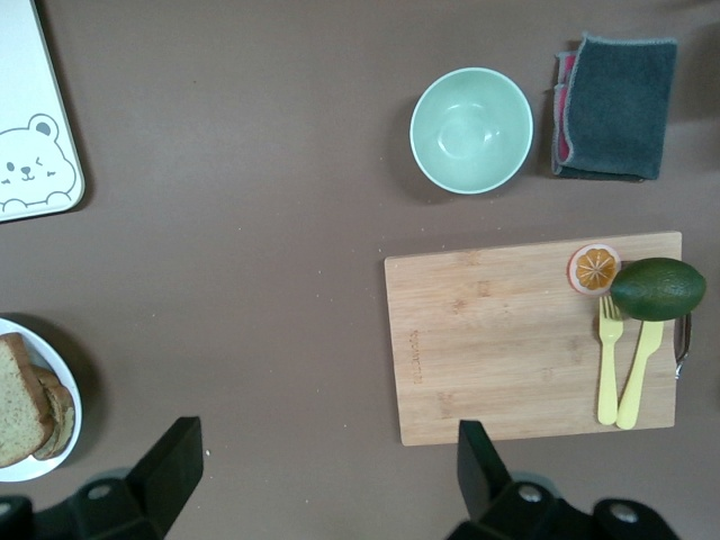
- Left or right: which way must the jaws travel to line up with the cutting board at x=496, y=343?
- Right
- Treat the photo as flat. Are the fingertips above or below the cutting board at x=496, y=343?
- Below
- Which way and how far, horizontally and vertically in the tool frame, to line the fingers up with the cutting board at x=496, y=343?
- 17.1cm to the right, 6.4cm down
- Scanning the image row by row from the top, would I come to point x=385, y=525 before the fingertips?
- No
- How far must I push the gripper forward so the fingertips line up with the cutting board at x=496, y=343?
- Approximately 33.9cm
